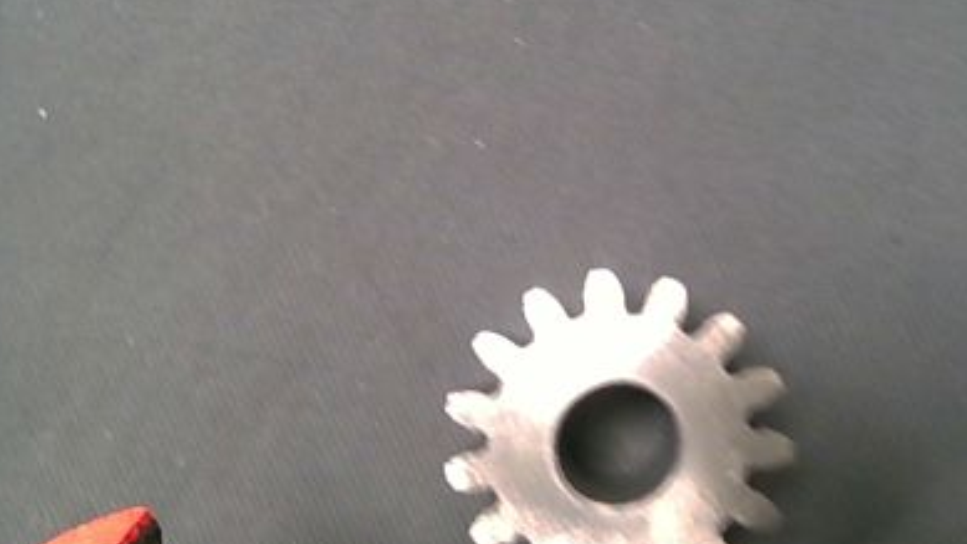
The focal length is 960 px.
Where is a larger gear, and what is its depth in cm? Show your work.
Pixel: (592, 351)
Opposite edges: (486, 440), (792, 451)
Size in pixels = √((792 − 486)² + (451 − 440)²) = 306 px
Physical size ≈ 3.8 cm
Distance from the camera = focal length × physical size / size in pixels = 960 × 3.8 / 306 = 11.9 cm
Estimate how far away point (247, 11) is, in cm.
14.7
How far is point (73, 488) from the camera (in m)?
0.146
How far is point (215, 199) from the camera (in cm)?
14.6
